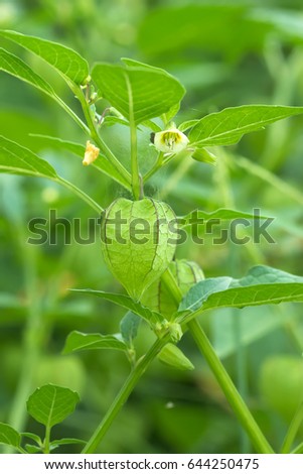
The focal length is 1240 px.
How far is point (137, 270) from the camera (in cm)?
38.3
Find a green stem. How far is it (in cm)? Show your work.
Pixel: (220, 375)
Edge pixels: (164, 274), (265, 452)
Size in the image = √((265 − 164)² + (452 − 274)²) = 205 px
True size ≈ 6.6 cm
Distance = focal length × true size / size in the image = 1240 × 6.6 / 205 = 39.9 cm
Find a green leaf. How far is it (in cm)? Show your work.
Pixel: (81, 153)
Edge pixels: (31, 134), (129, 186)
Size in the image = √((129 − 31)² + (186 − 134)²) = 111 px
True size ≈ 3.6 cm
Distance = focal length × true size / size in the image = 1240 × 3.6 / 111 = 40.2 cm
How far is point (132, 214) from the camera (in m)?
0.378
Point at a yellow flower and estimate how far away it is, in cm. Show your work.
Pixel: (170, 140)
Edge pixels: (153, 140), (188, 141)
Size in the image = √((188 − 153)² + (141 − 140)²) = 35 px
True size ≈ 1.1 cm
Distance = focal length × true size / size in the image = 1240 × 1.1 / 35 = 39.0 cm
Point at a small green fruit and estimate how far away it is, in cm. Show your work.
Pixel: (138, 241)
Edge pixels: (134, 299), (141, 200)
Size in the image = √((141 − 134)² + (299 − 200)²) = 99 px
True size ≈ 3.0 cm
Distance = focal length × true size / size in the image = 1240 × 3.0 / 99 = 37.6 cm
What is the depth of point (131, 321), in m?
0.422
